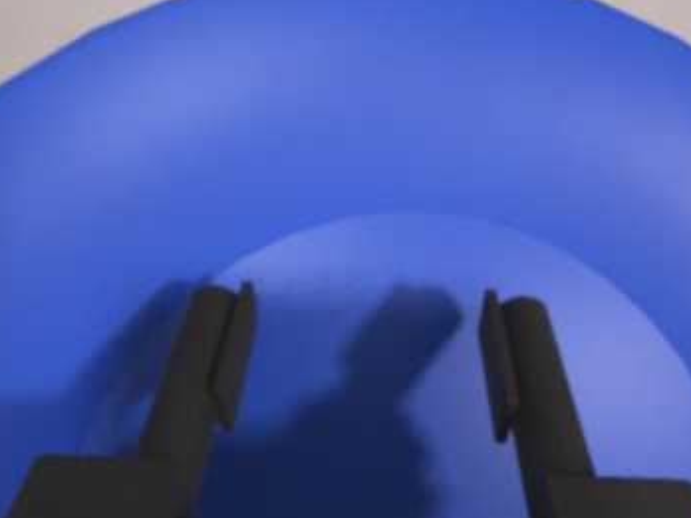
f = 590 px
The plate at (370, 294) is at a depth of 13.6 cm.
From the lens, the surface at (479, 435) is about 13.6 cm away.
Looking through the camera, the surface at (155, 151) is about 12.6 cm away.
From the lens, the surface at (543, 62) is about 13.4 cm away.
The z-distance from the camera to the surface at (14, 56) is 13.7 cm.
